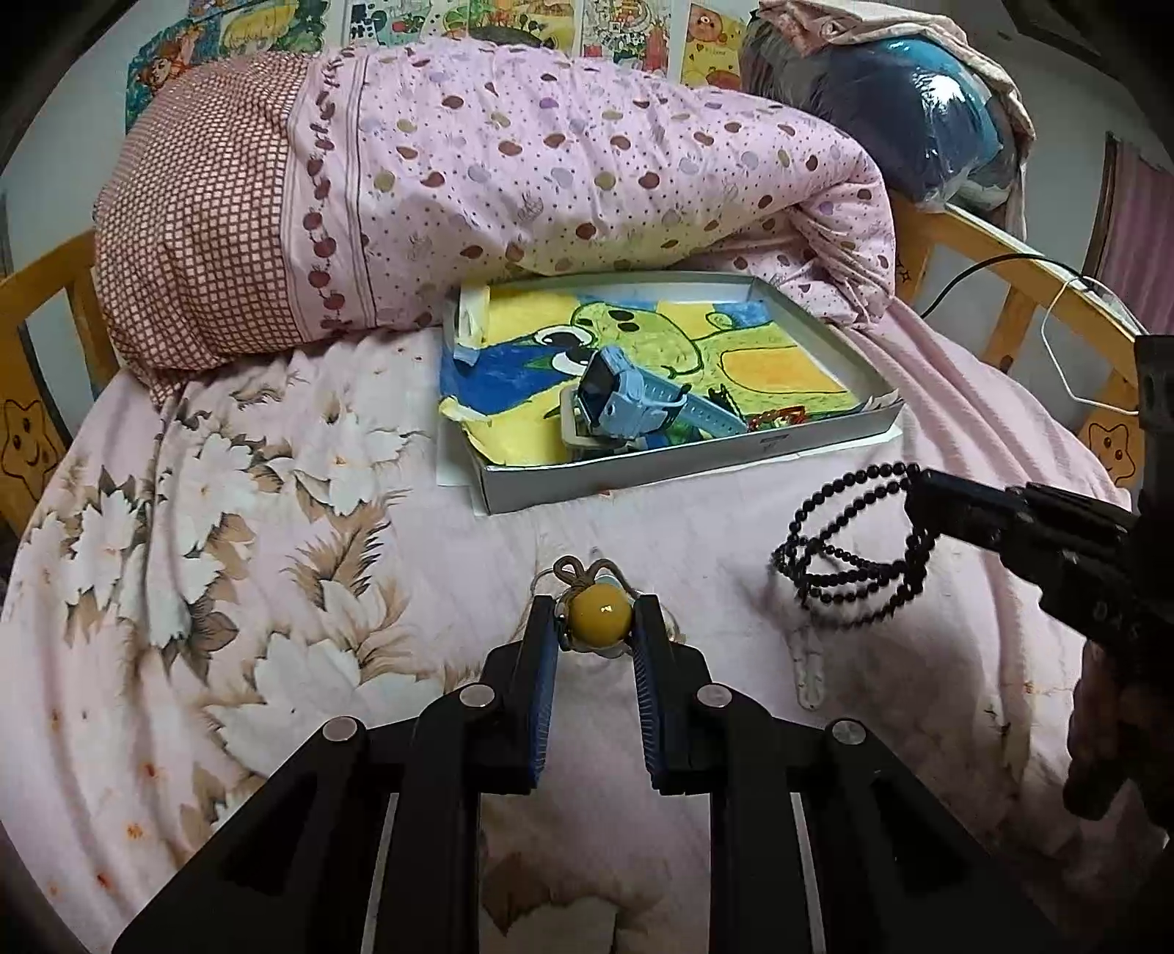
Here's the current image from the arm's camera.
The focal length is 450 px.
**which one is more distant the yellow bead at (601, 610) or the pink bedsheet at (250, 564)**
The pink bedsheet

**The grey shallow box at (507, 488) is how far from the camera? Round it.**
23 cm

